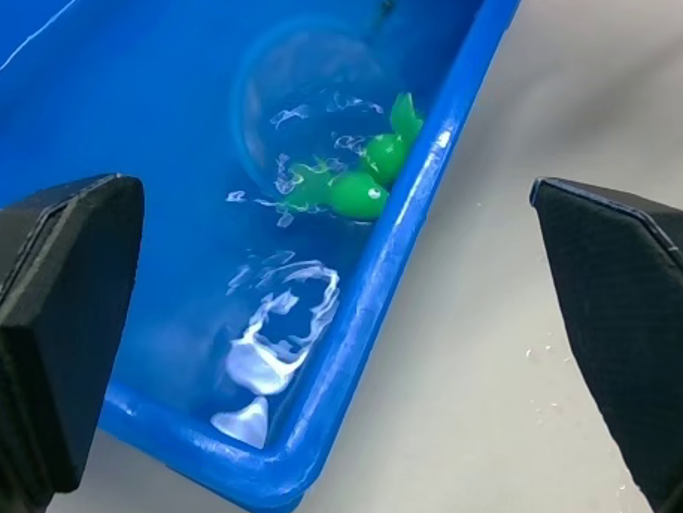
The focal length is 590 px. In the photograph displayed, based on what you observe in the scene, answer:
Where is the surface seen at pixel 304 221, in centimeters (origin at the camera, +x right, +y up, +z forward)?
(-1.3, 1.2, 19.9)

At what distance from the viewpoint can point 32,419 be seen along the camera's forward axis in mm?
61

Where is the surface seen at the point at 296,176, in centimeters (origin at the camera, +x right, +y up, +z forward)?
(-1.6, 2.8, 20.5)

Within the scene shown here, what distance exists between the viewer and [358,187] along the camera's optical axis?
19.4cm

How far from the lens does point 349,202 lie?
0.635 feet

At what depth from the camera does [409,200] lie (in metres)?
0.148

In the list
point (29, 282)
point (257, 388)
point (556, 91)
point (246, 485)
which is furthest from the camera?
point (556, 91)

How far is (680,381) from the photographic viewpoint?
2.67 inches

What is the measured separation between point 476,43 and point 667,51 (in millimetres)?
166

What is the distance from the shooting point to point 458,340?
19.5cm

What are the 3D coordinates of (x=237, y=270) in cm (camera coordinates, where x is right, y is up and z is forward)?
(-3.4, -0.5, 19.0)

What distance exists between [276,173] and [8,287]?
0.151 metres

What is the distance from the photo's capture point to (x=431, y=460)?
18.1cm

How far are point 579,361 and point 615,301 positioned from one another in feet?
0.048

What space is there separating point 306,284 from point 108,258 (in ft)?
0.375

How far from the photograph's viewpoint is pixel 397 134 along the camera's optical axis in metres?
0.200

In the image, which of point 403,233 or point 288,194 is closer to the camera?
point 403,233

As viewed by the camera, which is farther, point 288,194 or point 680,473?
point 288,194

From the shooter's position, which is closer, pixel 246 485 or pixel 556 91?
pixel 246 485

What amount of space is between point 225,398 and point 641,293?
12.6cm

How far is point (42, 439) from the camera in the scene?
0.208ft

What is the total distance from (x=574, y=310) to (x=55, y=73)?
21.0cm

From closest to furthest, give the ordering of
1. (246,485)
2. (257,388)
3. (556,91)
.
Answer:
(246,485) < (257,388) < (556,91)
